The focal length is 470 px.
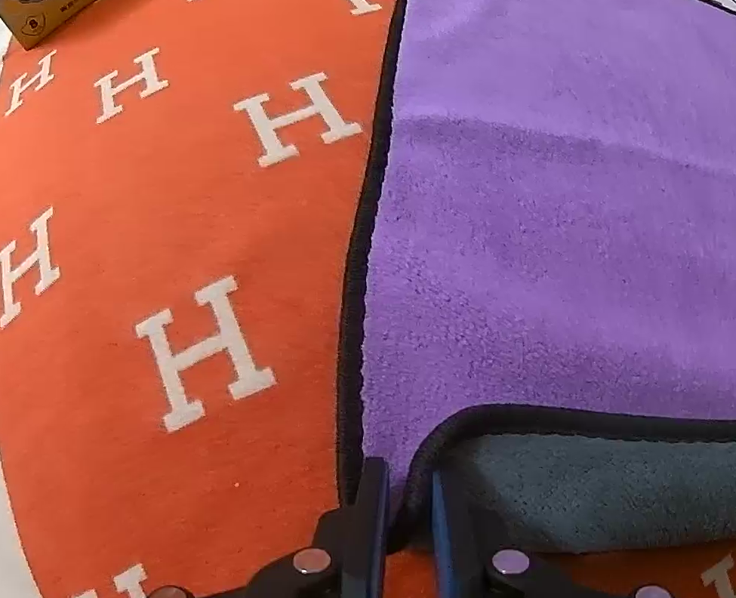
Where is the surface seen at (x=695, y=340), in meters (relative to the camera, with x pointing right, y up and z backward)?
(0.120, -0.012, -0.140)

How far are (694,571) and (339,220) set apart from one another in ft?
0.628

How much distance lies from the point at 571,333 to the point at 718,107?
173mm

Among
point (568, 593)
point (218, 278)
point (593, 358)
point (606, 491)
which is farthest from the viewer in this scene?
point (218, 278)

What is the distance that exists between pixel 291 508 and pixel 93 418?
0.292ft

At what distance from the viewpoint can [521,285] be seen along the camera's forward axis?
152mm

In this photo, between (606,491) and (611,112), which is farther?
(611,112)

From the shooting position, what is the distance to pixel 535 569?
0.067 m

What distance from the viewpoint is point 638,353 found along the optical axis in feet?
0.455

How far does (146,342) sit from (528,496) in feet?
0.479

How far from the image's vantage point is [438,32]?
0.669 ft

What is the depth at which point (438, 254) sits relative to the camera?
0.159m

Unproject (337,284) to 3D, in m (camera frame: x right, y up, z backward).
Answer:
(-0.011, 0.005, -0.166)

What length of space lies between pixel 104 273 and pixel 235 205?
6.6 cm

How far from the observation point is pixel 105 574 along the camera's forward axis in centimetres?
13.5

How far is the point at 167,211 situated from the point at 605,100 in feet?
0.663

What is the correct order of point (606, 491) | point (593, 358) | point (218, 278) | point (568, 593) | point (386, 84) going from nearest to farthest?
point (568, 593) → point (606, 491) → point (593, 358) → point (218, 278) → point (386, 84)

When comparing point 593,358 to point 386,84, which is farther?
point 386,84

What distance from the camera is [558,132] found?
0.177 metres

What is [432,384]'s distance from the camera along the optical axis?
14.3 cm

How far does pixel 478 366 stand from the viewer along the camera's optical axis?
143 millimetres

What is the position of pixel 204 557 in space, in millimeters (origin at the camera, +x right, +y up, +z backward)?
(-59, -87, -136)

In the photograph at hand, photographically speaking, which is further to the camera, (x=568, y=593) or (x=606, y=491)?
(x=606, y=491)
